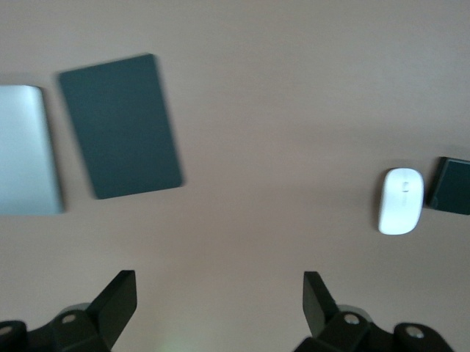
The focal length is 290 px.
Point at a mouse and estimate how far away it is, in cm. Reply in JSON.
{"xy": [401, 199], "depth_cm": 44.3}
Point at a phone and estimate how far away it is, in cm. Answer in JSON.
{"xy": [450, 185], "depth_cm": 44.3}
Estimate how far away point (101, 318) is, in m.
0.12
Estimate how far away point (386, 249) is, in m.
0.49
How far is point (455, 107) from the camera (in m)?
0.42
